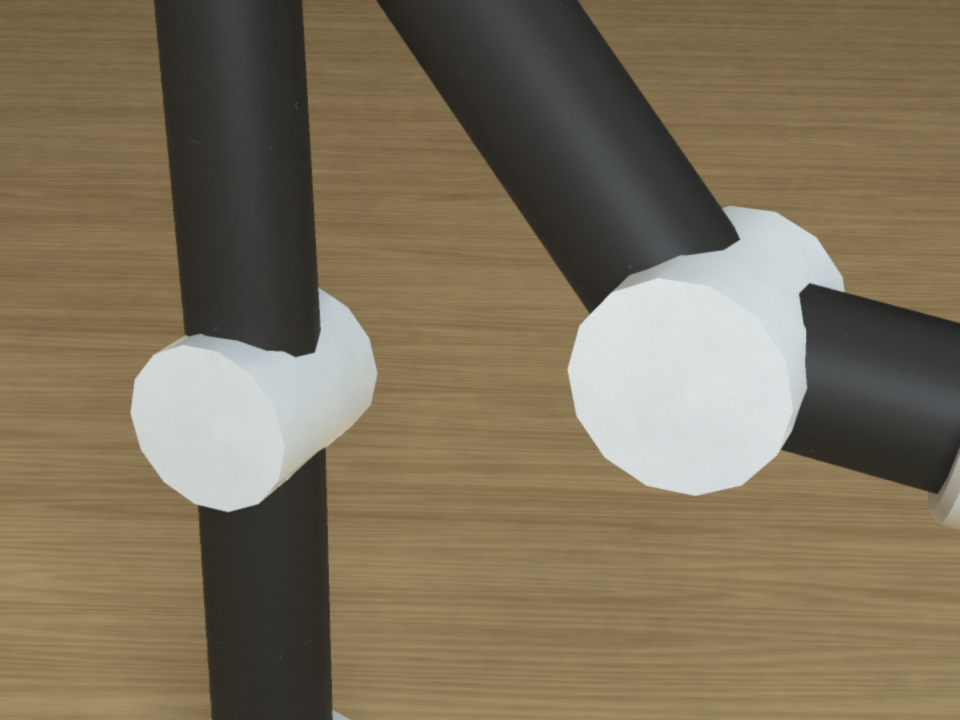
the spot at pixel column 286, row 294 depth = 54 cm.
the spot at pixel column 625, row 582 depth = 83 cm.
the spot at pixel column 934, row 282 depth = 125 cm.
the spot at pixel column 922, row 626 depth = 80 cm.
